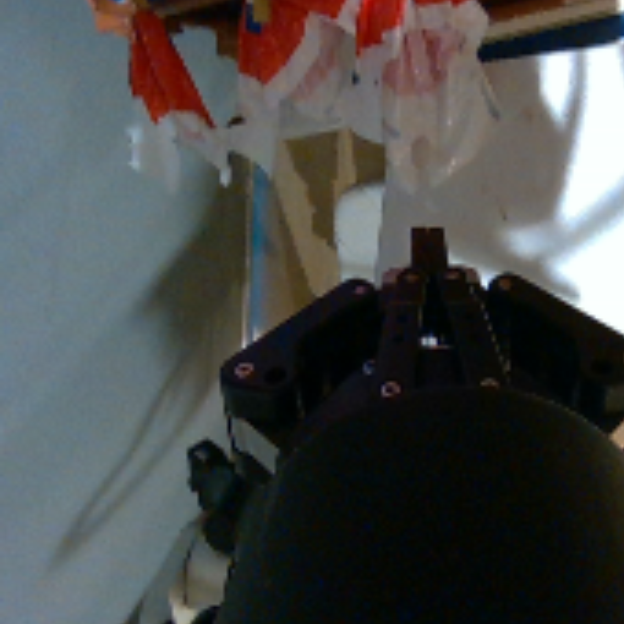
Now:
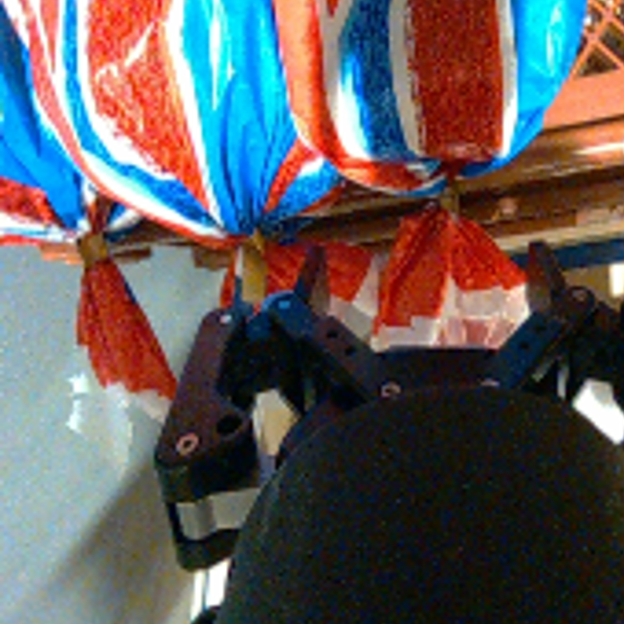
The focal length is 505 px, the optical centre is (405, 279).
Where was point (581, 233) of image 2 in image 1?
[568, 13]
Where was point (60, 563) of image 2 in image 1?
[133, 302]
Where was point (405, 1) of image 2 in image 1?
out of view
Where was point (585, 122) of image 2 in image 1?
out of view
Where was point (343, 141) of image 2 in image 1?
out of view
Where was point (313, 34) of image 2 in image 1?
out of view
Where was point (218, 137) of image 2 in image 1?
out of view
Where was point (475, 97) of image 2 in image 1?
out of view
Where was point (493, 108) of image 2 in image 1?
out of view
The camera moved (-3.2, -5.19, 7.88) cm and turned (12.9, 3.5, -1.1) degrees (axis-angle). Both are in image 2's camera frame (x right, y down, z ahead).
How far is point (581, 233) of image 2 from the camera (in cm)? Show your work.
In image 1: (568, 13)
Lens distortion: too large to triangulate
Depth ≈ 51.2 cm
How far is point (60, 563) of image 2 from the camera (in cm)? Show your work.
In image 1: (133, 302)
Lens distortion: too large to triangulate
Depth ≈ 42.5 cm
